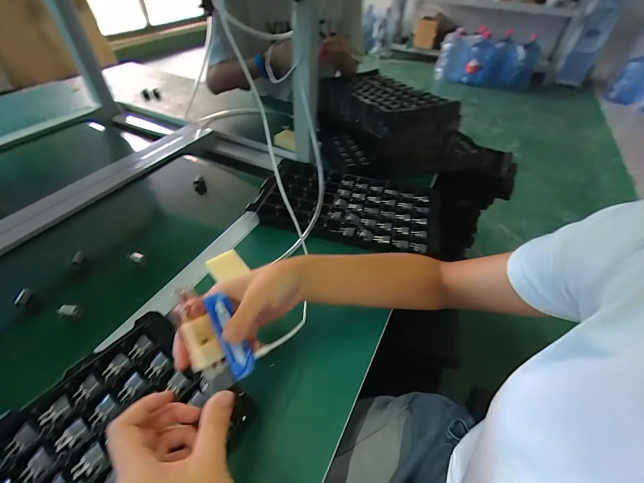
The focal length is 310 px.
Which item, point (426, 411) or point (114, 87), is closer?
point (426, 411)

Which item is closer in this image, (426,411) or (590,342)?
(590,342)

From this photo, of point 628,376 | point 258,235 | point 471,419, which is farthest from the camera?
point 258,235

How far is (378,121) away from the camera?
67.5 centimetres

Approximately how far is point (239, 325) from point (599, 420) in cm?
26.8

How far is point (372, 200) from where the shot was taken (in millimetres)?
638

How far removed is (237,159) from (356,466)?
2.394ft

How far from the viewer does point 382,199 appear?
63.9 cm

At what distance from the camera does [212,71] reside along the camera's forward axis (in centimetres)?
95.4

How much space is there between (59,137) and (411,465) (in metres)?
1.228

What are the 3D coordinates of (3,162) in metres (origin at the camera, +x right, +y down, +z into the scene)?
(-0.971, -0.244, 0.932)

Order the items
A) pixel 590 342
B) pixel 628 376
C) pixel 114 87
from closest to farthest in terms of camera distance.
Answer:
1. pixel 628 376
2. pixel 590 342
3. pixel 114 87

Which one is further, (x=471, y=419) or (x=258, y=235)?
(x=258, y=235)

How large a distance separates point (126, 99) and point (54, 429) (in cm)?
109.2

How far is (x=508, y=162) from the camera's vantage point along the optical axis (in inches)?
37.57

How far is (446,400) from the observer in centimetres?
51.0

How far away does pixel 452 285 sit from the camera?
38.6 cm

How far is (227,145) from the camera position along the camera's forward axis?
0.868 meters

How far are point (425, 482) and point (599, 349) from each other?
0.297 m

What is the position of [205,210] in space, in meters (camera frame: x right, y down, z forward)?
(-0.322, -0.088, 0.846)

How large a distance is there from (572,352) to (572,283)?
54mm

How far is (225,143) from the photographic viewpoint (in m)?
0.873

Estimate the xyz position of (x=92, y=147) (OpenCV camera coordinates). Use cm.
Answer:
(-72.6, -29.8, 96.4)
